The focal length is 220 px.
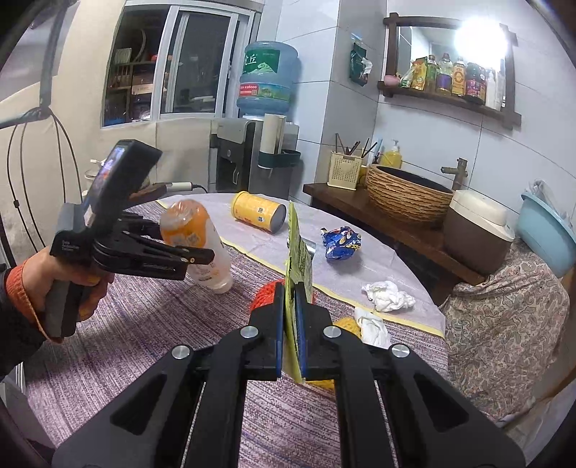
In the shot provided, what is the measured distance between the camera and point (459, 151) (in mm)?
740

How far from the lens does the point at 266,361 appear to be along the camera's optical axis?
0.204 ft

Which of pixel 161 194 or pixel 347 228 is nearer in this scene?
pixel 347 228

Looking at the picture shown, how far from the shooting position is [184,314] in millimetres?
263

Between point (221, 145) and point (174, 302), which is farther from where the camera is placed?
point (221, 145)

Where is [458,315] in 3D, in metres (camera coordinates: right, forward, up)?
(0.513, 0.485, -0.251)

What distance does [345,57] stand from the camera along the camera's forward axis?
0.747m

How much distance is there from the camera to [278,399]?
0.603 ft

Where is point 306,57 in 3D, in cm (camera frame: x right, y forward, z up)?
(8.7, 82.6, 85.1)

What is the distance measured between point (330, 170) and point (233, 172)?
1.508 ft

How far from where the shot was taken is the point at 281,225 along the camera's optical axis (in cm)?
51.8

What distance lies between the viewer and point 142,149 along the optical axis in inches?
5.16

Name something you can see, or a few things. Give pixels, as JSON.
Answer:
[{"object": "yellow chip bag", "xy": [297, 237]}, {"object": "water dispenser", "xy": [237, 158]}]

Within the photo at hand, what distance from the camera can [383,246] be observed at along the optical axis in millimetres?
505

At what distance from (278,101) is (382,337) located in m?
0.998

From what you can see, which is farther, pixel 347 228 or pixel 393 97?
pixel 393 97

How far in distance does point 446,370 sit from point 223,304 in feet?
1.134

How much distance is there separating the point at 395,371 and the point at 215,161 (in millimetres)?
1243
